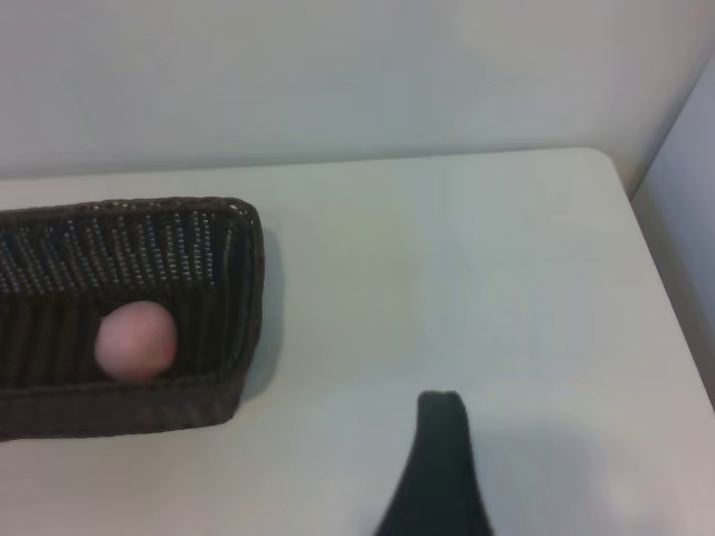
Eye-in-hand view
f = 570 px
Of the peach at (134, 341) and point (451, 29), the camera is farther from point (451, 29).
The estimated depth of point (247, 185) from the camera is 669mm.
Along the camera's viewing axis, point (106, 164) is 682mm out.
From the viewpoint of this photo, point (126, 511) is 417mm away.
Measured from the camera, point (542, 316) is 518mm away.
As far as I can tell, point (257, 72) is 591mm from the camera.
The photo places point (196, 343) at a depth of 519mm.
